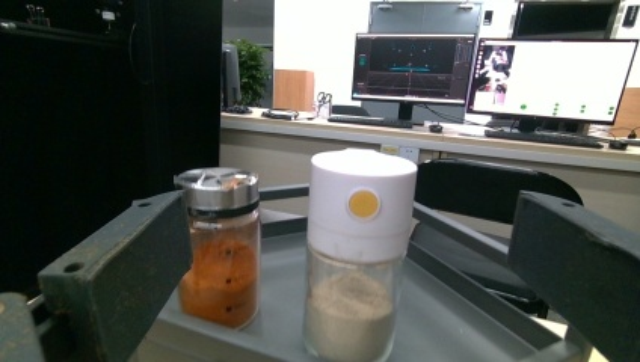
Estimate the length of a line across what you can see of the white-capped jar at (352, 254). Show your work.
True size: about 5.8 cm
Edges: (308, 252), (403, 258)
Size in the image = sqrt((403 - 308)^2 + (258 - 252)^2) = 95 px
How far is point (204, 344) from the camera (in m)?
0.200
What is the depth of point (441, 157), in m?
1.467
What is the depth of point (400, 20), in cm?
357.6
